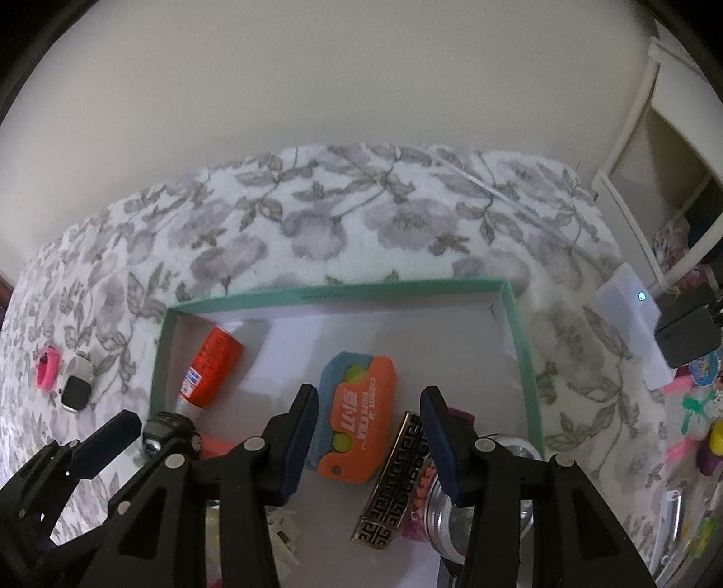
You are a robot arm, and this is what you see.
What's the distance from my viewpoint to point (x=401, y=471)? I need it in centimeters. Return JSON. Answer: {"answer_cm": 12.7}
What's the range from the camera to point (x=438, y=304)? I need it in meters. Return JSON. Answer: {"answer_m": 0.178}
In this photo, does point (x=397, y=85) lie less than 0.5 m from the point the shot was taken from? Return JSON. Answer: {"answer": true}
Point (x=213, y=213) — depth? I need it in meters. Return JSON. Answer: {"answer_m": 0.235}
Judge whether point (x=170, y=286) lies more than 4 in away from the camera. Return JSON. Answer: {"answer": true}
